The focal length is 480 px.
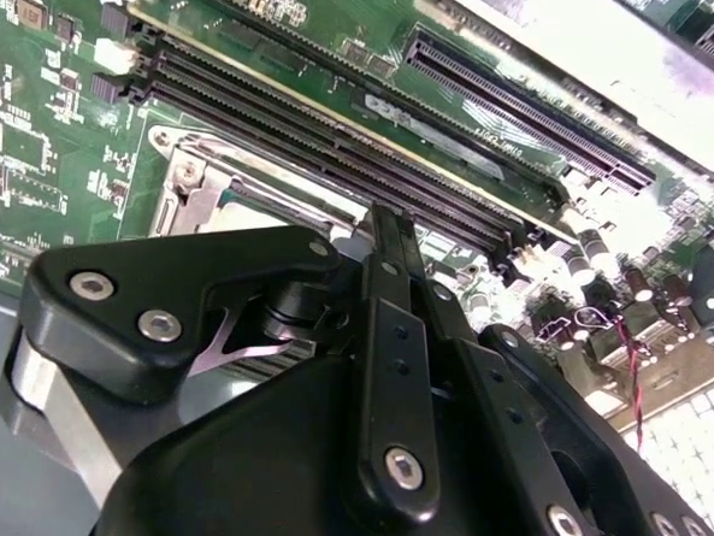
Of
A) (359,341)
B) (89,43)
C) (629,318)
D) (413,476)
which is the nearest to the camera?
(413,476)

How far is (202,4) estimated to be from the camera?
0.415 feet

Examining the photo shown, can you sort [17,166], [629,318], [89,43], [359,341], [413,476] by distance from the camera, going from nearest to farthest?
[413,476]
[359,341]
[89,43]
[17,166]
[629,318]

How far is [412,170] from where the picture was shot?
0.534ft

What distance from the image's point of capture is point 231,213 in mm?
171

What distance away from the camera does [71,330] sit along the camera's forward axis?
6.6 cm

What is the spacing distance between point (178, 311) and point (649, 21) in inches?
3.30

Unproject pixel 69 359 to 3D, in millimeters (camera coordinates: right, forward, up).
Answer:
(-42, 68, -13)

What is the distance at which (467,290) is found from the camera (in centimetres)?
20.0

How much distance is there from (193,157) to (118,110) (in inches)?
1.13

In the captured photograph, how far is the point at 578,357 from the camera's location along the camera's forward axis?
0.688ft

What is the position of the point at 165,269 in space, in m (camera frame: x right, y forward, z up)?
(-0.033, 0.082, 0.000)

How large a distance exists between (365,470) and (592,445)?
0.190 ft

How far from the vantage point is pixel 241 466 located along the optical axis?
0.060 meters

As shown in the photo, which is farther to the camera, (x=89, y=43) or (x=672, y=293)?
(x=672, y=293)

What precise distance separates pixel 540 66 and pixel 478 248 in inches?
2.56

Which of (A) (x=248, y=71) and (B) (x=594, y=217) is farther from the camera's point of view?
(B) (x=594, y=217)

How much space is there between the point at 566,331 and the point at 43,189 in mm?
217

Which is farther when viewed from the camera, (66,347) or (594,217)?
(594,217)

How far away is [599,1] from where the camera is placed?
6.8 cm

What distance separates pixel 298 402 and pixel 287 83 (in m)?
0.079

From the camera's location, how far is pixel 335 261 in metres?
0.112

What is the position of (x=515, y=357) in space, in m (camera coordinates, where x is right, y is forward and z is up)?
(0.038, 0.113, -0.021)
